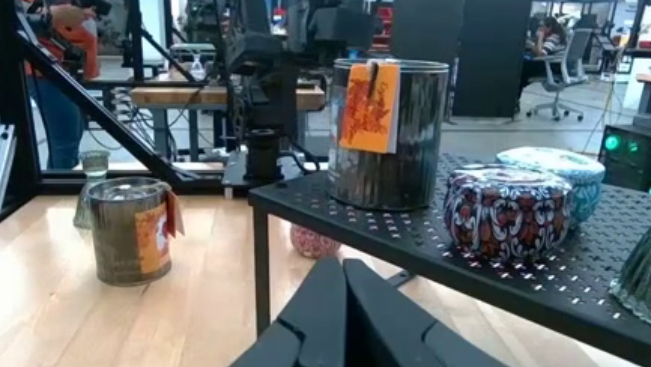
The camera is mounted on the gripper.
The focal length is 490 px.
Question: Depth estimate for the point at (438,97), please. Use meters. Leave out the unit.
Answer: 0.32

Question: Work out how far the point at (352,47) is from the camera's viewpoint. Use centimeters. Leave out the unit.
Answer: 51

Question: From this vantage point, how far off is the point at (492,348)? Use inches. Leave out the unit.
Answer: 16

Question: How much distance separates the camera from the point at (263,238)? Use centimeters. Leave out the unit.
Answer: 37

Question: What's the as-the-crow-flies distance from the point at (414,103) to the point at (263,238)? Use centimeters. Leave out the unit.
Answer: 15

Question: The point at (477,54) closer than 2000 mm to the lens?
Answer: no

